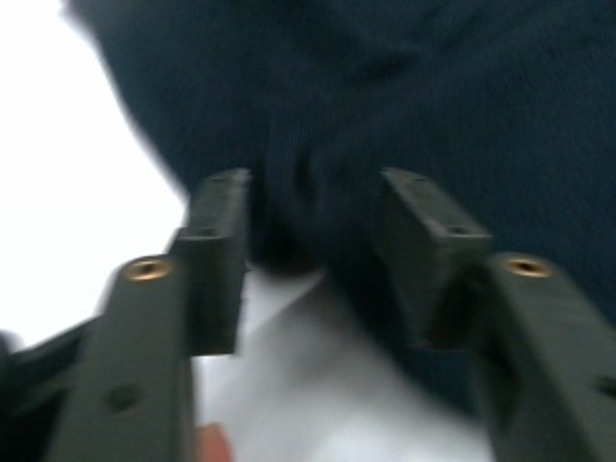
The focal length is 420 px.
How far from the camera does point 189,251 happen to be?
0.080m

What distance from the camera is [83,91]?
173mm

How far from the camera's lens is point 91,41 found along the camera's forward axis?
186 mm

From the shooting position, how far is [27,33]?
183mm

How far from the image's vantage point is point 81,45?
18.4 centimetres

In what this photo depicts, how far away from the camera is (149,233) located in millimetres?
150

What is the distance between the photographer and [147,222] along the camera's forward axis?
15.2 cm

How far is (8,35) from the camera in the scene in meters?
0.180
